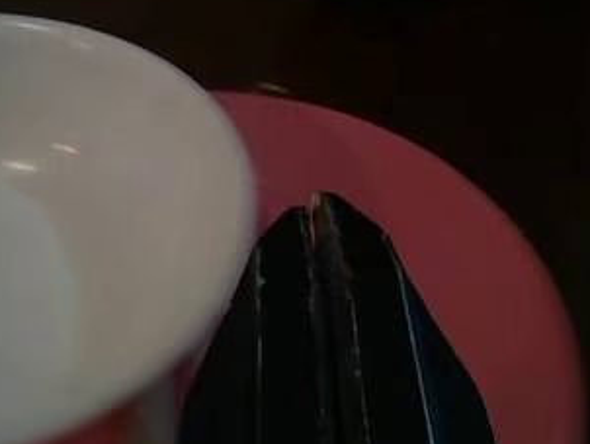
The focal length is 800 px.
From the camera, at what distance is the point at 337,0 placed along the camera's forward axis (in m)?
0.400

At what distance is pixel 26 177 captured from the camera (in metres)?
0.245

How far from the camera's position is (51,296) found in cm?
22.1

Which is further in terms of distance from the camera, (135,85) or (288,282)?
(135,85)

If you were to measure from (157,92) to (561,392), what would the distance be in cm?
13.6

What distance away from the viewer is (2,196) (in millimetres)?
241

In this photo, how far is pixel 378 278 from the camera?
0.087 m

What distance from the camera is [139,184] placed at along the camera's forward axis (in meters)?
0.231

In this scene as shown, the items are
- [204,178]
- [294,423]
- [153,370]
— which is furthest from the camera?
[204,178]

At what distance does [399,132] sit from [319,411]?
0.249 meters

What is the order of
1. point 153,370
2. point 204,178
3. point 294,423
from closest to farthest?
point 294,423 → point 153,370 → point 204,178

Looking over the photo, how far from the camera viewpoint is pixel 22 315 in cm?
21.7

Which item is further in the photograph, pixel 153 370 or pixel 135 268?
pixel 135 268

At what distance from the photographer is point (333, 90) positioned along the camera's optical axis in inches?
13.24

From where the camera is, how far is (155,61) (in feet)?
0.759

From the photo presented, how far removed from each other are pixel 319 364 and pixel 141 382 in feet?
0.259

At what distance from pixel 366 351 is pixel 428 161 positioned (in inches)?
8.44

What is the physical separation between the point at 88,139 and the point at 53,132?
0.013m

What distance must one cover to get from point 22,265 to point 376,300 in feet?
0.548

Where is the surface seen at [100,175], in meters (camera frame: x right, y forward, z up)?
(-0.059, 0.238, 0.014)

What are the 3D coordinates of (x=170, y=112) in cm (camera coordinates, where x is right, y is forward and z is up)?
(-3.6, 22.8, 3.2)

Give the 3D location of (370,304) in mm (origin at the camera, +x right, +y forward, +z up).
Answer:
(7, 83, -8)

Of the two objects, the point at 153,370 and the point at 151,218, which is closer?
the point at 153,370
